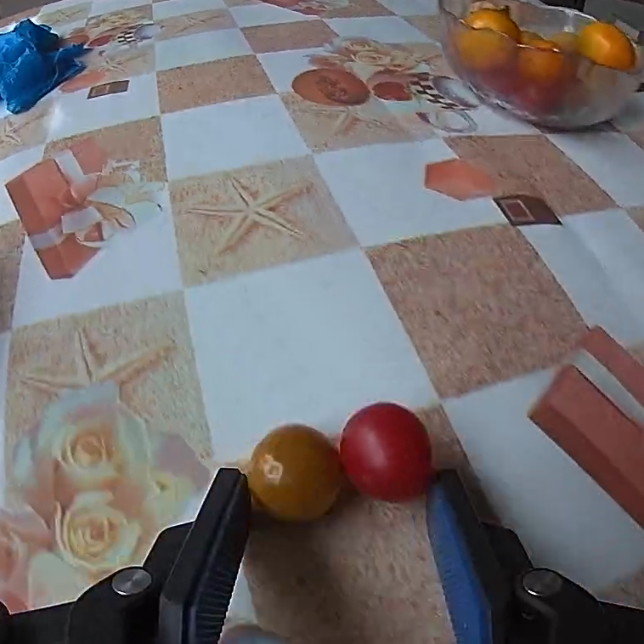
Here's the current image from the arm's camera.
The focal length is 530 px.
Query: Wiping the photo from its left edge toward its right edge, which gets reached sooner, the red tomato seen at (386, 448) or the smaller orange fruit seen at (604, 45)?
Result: The red tomato.
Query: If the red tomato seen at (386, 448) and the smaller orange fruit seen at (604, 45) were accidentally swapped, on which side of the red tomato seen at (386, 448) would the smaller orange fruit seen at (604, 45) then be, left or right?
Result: Left.
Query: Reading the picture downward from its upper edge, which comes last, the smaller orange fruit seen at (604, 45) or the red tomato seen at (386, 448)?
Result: The red tomato.
